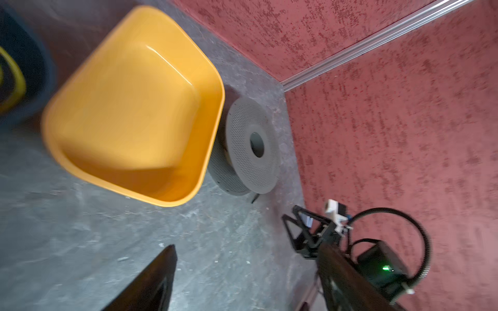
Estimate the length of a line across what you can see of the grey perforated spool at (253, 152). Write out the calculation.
Physical size ~ 19.3 cm
Endpoints: (241, 98), (263, 193)
Size in pixels = sqrt((263 - 241)**2 + (193 - 98)**2) = 98 px
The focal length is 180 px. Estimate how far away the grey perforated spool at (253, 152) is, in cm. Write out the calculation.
Distance = focal length * physical size / size in pixels = 180 * 19.3 / 98 = 35.4 cm
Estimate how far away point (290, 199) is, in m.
0.604
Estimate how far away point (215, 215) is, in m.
0.341
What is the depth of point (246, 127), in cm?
36.7
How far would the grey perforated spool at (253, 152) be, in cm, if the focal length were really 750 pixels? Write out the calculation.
Distance = focal length * physical size / size in pixels = 750 * 19.3 / 98 = 147.7 cm
